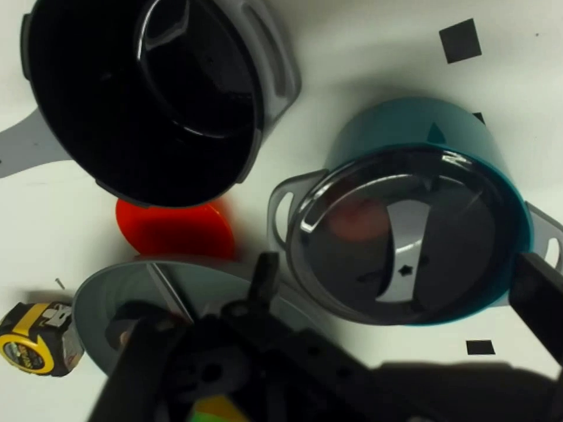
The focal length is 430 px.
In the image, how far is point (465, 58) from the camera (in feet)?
0.765

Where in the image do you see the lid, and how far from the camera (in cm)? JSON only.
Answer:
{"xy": [352, 275], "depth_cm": 22.4}

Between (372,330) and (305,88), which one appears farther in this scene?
(372,330)

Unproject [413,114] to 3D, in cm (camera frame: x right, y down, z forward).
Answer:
(6.8, -5.0, 21.9)

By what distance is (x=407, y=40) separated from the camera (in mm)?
235

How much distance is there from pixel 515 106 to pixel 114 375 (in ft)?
0.801

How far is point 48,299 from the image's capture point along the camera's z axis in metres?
0.452

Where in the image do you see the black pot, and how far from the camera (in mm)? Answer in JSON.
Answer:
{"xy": [85, 118], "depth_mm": 234}

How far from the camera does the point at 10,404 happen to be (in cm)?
60.3

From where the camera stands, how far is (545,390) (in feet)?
0.270

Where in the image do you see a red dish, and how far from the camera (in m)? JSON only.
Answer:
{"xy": [179, 228], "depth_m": 0.336}

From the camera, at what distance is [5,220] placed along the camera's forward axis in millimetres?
403

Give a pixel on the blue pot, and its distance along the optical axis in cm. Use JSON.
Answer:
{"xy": [419, 125], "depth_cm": 20.2}

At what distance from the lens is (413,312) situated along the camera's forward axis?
23.0 cm

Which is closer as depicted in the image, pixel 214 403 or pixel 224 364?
pixel 224 364

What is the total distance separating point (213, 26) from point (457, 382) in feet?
0.742

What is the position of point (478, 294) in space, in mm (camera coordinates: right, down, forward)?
(102, 43, 217)

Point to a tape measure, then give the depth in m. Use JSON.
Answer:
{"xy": [38, 340], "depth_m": 0.408}

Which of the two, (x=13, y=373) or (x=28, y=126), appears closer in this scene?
(x=28, y=126)

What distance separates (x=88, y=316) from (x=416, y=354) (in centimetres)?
29.0

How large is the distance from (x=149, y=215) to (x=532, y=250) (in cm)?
26.0

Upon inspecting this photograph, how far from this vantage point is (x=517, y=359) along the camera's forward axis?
35.5 cm
